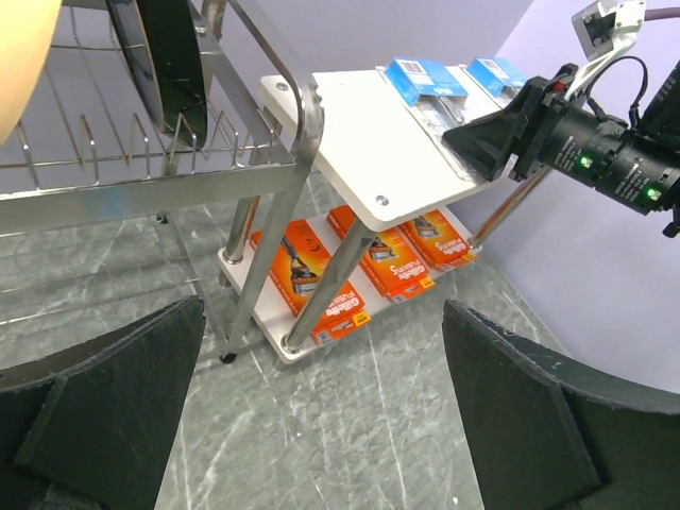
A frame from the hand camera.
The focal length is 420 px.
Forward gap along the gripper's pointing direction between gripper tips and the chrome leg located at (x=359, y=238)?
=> About 176 millimeters.
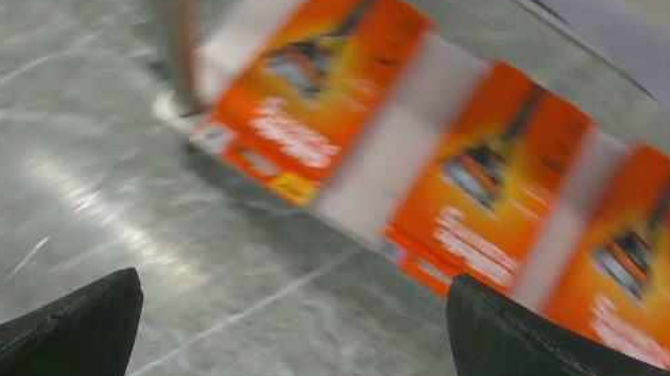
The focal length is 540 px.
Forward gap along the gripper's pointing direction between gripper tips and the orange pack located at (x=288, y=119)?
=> About 231 millimeters.
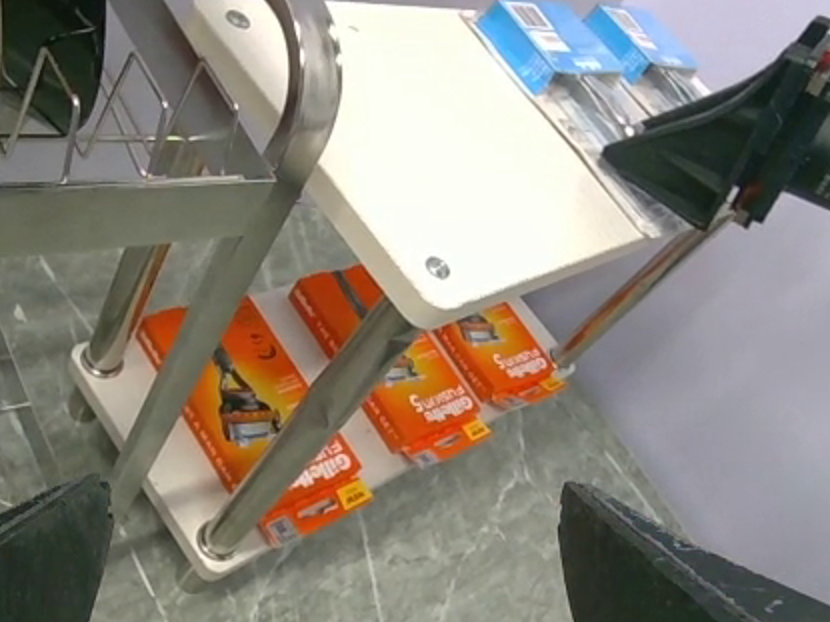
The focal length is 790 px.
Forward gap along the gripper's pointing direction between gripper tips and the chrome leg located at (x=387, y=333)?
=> About 171 millimeters.
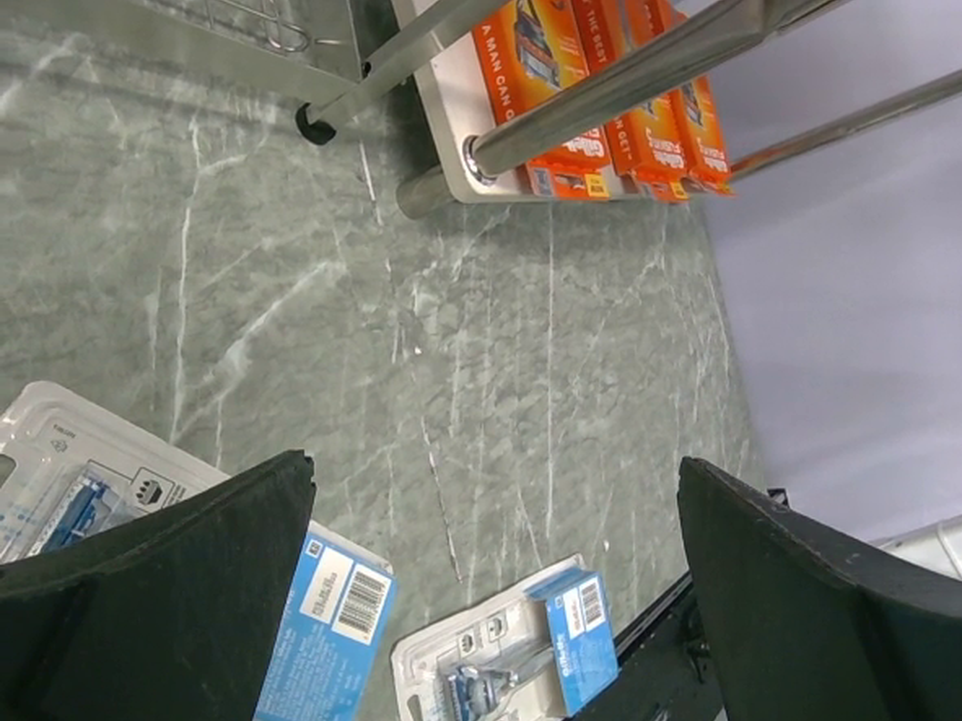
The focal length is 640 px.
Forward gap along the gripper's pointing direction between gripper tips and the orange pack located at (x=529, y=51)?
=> About 349 millimeters.
